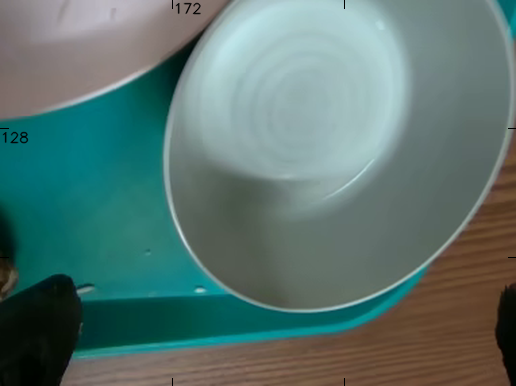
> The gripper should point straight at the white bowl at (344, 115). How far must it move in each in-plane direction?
right: 2.3 cm, up: 0.4 cm
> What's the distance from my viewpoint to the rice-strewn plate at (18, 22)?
12.7 cm
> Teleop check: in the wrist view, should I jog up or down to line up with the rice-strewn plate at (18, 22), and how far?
up: 4.8 cm
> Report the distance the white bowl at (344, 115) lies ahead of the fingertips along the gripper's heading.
9.5 cm
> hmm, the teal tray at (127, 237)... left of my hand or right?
left
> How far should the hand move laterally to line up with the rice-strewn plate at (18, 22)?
left: 7.9 cm
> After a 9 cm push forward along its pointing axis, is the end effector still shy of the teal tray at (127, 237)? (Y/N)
N
